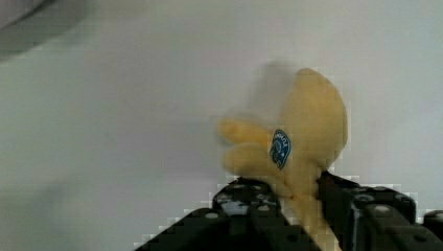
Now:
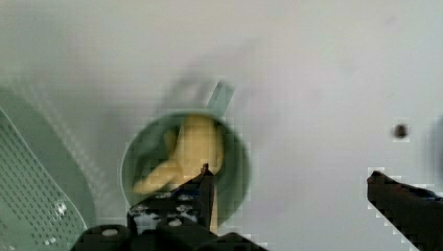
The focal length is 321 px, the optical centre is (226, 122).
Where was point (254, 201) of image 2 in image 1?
out of view
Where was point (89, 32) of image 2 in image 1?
out of view
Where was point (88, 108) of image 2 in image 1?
out of view
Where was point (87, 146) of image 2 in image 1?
out of view
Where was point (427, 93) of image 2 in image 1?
out of view
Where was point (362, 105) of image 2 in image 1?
out of view
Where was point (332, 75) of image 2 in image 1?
out of view
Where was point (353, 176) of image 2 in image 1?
out of view
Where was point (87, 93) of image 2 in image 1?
out of view
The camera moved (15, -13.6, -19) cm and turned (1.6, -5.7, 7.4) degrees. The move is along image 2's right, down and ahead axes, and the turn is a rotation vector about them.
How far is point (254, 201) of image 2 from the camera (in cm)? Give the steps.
Match in image 1: out of view, so can't triangulate
Depth ≈ 35.5 cm
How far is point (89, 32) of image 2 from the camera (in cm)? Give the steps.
Match in image 1: out of view, so can't triangulate
Depth ≈ 35.9 cm
